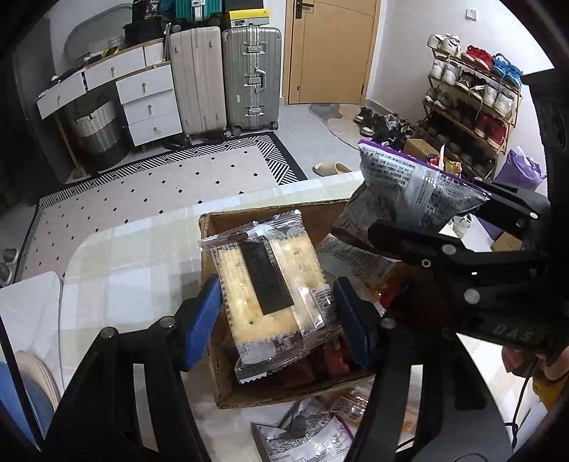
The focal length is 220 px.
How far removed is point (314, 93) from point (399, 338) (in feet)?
8.22

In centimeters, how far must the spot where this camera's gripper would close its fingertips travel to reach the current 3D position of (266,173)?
125.0

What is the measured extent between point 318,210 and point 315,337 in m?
0.16

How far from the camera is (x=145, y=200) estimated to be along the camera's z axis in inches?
44.39

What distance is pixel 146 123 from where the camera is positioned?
3.982ft

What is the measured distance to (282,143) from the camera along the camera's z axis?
1.56 metres

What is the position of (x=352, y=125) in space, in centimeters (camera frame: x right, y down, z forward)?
(68.9, -94.8, 186.4)

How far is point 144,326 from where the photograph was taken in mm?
226

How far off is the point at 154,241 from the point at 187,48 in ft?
4.44

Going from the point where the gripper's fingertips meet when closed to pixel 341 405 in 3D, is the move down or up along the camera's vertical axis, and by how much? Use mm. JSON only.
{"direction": "down", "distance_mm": 162}

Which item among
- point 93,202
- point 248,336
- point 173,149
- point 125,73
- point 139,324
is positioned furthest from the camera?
point 173,149

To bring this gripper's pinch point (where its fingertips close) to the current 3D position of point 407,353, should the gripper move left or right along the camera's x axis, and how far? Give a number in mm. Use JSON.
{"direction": "right", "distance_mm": 42}

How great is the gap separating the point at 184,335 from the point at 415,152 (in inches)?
68.72

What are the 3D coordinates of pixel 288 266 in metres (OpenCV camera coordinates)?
(0.004, 0.023, 0.120)

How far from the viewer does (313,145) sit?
1.57 meters

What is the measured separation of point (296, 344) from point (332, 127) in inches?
78.34

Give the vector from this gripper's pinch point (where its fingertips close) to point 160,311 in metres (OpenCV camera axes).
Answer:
(-0.159, 0.081, 0.112)

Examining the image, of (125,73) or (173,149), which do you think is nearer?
(125,73)

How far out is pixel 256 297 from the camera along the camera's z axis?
0.362 feet

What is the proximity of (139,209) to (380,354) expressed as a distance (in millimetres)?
1329

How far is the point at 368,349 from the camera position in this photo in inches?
2.54

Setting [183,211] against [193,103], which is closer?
[183,211]

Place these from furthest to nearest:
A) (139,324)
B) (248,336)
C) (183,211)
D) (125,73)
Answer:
(125,73) → (183,211) → (139,324) → (248,336)

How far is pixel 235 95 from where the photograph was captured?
1346 mm

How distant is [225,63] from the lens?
3.790ft

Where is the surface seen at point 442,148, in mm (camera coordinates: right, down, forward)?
(836, -391, 852)

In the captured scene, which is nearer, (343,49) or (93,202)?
(93,202)
